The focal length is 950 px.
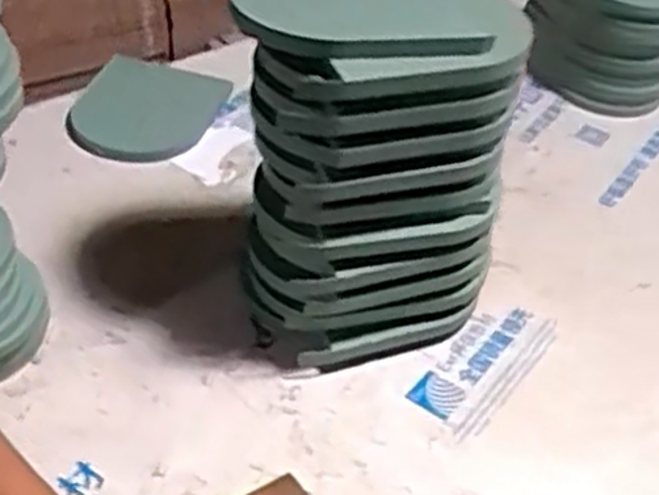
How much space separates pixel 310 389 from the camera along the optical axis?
0.787 metres

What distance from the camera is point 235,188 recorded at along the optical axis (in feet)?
3.132

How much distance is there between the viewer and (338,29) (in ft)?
2.134

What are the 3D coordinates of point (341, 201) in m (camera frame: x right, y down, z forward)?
(0.009, -0.033, 0.701)

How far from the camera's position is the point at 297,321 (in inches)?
31.32

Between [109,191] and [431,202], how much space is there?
370mm

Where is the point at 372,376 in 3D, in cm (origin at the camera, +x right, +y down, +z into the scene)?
(3.6, 11.0, 80.6)

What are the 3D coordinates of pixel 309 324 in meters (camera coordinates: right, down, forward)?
(-0.017, 0.065, 0.790)

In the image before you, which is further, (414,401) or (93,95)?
(93,95)

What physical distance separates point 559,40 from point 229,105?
1.226ft

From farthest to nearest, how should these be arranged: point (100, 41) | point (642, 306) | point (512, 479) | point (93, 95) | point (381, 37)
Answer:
1. point (100, 41)
2. point (93, 95)
3. point (642, 306)
4. point (512, 479)
5. point (381, 37)

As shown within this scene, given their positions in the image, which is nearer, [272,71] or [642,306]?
[272,71]

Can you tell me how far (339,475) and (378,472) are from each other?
0.032 metres

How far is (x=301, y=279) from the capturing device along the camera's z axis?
0.765 meters

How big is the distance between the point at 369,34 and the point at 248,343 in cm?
30.4

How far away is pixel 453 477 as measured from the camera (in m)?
0.743

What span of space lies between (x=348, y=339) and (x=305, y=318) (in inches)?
1.64

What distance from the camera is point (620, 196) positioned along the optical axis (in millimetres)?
1011

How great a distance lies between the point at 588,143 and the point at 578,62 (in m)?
0.091

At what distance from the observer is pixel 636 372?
32.88 inches

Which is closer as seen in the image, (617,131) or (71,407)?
(71,407)

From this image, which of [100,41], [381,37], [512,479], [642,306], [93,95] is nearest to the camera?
[381,37]

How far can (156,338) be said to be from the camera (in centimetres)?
81.8
